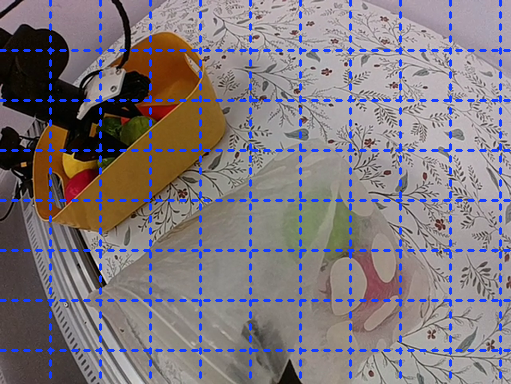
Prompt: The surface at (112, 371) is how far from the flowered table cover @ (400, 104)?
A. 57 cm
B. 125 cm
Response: A

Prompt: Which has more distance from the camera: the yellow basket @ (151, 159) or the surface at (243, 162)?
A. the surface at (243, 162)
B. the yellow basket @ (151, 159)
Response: A

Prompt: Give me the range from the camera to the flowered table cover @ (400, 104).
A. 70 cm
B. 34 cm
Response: B

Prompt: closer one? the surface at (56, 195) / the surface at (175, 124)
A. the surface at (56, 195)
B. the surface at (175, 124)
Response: B

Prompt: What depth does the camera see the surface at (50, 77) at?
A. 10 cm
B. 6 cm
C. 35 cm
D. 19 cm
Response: D

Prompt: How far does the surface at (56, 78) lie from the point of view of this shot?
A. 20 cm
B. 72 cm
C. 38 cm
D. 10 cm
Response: A

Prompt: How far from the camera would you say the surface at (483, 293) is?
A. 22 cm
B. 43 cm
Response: A

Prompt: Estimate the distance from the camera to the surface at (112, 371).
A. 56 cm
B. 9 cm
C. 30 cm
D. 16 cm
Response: C

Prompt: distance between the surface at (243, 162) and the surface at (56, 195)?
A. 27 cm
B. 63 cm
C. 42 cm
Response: C

